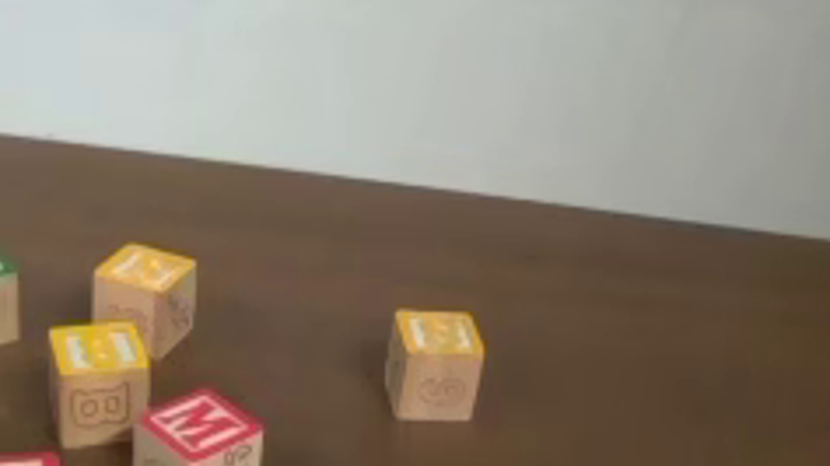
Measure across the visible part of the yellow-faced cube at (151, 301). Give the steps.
True size ≈ 3.9 cm
Endpoints: (97, 296), (195, 305)
Size in the image = √((195 - 97)² + (305 - 296)²) = 98 px
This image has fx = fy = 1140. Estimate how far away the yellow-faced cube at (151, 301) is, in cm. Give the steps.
Distance = focal length · true size / size in the image = 1140 · 3.9 / 98 = 45.4 cm
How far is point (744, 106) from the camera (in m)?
0.599
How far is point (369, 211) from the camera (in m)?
0.592
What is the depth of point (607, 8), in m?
0.574
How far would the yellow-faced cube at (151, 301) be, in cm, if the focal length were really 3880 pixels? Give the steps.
Distance = focal length · true size / size in the image = 3880 · 3.9 / 98 = 154.4 cm
